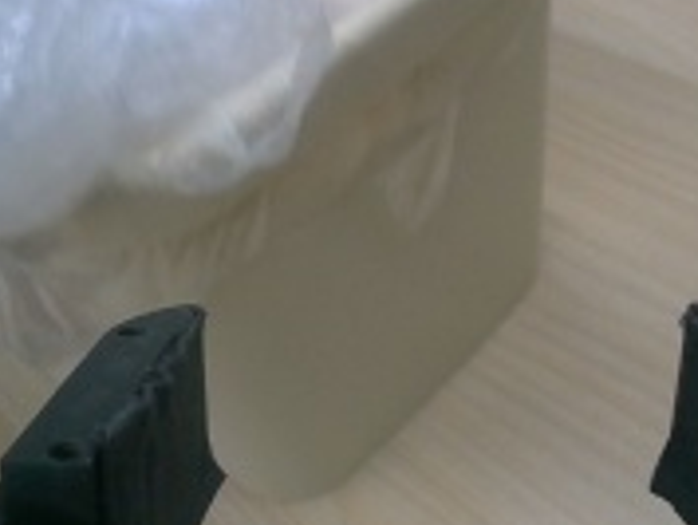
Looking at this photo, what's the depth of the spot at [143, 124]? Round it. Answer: 16 cm
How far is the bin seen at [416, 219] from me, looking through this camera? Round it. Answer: 22 cm
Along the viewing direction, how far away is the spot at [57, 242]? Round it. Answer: 17 cm
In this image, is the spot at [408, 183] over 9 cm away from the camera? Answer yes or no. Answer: yes
